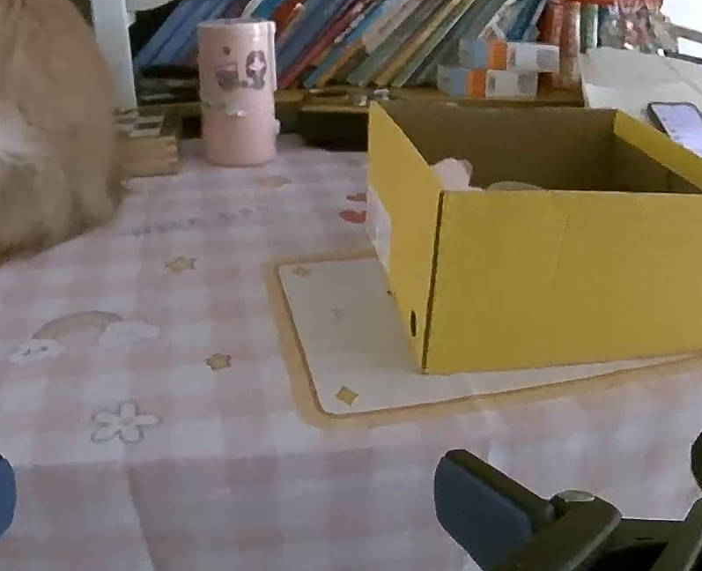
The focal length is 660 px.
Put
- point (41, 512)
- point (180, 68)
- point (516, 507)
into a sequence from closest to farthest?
point (516, 507) < point (41, 512) < point (180, 68)

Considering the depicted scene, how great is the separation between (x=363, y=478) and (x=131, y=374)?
0.504ft

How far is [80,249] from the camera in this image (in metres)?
0.531

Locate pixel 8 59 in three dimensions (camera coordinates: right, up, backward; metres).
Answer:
(-0.277, 0.192, -0.470)

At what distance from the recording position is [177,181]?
684mm

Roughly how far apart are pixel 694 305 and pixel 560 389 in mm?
117

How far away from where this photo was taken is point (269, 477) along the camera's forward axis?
1.101 feet

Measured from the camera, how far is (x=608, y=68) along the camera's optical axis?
2.702ft

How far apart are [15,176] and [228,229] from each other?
192 millimetres

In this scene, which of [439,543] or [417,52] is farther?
[417,52]

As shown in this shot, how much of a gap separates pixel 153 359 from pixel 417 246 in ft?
0.581

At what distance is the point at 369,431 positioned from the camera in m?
0.352

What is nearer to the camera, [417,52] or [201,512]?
[201,512]

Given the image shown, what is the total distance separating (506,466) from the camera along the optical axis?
365 mm

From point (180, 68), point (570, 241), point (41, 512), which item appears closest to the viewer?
point (41, 512)

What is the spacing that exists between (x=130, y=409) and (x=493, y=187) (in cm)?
35.9

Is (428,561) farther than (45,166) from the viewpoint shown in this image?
No

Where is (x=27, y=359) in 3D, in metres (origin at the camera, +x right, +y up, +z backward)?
(-0.208, -0.049, -0.388)

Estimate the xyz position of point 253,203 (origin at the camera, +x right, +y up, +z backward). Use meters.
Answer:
(-0.094, 0.080, -0.633)

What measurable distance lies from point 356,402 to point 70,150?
1.116 ft

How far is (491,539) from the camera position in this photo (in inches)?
4.52

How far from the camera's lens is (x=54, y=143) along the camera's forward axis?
0.506 meters

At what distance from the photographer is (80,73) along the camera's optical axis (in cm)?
53.2
